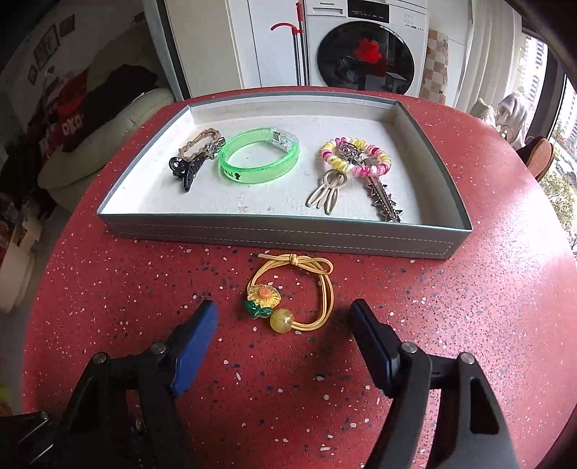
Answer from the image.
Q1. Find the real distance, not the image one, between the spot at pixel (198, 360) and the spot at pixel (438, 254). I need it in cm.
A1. 15.7 cm

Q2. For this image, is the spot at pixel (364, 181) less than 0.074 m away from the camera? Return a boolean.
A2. false

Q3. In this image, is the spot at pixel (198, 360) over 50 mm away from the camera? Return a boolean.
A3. true

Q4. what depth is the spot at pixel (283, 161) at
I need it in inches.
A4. 6.9 in

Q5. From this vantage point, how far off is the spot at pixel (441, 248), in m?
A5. 0.120 m

